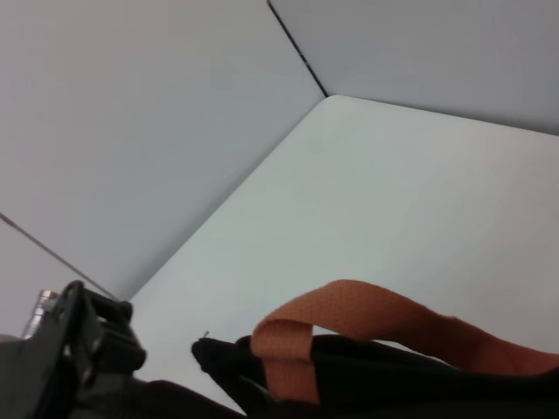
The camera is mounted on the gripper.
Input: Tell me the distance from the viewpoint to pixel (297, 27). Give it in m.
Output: I'd say 0.685 m.
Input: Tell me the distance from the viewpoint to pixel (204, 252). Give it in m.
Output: I'd say 0.676 m.
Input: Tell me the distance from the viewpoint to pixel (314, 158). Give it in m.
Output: I'd say 0.684 m.
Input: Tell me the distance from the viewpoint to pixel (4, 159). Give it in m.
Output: I'd say 0.575 m.
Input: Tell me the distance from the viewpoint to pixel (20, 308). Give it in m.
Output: I'd say 0.632 m.
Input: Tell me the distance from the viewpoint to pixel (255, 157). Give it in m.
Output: I'd say 0.747 m.
